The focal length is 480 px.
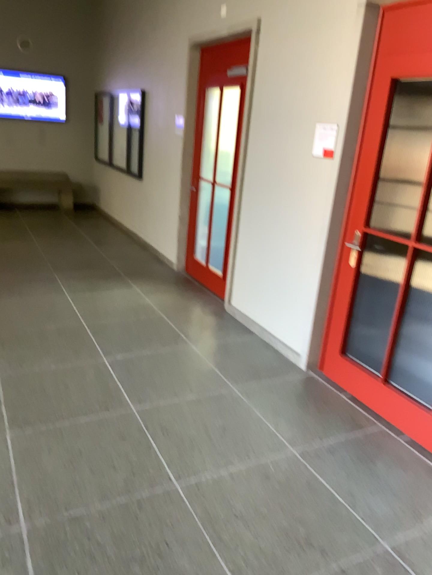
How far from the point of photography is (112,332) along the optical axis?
3.94 metres

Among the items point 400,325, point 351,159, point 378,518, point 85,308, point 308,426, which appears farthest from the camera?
point 85,308

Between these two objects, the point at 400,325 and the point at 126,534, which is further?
the point at 400,325

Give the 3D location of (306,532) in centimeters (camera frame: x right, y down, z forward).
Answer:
(40, 110, 210)

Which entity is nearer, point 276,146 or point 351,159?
point 351,159

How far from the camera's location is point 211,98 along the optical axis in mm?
4676

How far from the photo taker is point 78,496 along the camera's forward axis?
220cm

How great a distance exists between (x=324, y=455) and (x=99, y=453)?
3.95 feet

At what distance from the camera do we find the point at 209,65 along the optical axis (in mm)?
4629

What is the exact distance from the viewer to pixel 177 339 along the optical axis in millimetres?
3918

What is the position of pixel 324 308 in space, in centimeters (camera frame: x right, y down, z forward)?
(75, 18, 334)

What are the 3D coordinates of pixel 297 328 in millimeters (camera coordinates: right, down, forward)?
(618, 353, 3637)

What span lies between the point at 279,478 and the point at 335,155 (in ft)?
6.56

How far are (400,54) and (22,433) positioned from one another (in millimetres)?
2970

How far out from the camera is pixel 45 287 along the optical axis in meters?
4.83

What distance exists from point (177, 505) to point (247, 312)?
7.34ft

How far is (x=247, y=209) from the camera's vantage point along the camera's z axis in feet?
13.6

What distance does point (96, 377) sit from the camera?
323 centimetres

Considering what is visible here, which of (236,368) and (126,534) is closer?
(126,534)

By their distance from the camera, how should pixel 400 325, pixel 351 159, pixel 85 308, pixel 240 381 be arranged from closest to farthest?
pixel 351 159 < pixel 240 381 < pixel 400 325 < pixel 85 308

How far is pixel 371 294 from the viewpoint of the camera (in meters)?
3.11

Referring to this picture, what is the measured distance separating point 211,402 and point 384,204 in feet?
7.84

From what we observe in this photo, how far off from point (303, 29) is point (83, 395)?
113 inches
